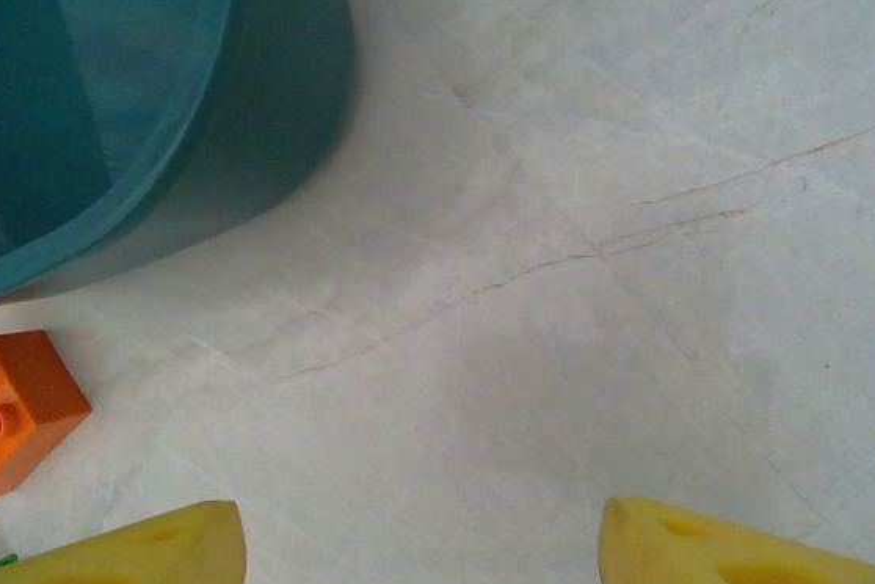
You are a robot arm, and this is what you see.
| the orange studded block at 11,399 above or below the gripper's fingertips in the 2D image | Above |
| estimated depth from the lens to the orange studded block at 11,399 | 0.172 metres |
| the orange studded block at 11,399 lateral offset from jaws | Left 0.114 metres |
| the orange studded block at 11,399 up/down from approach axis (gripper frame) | Down 0.029 metres |
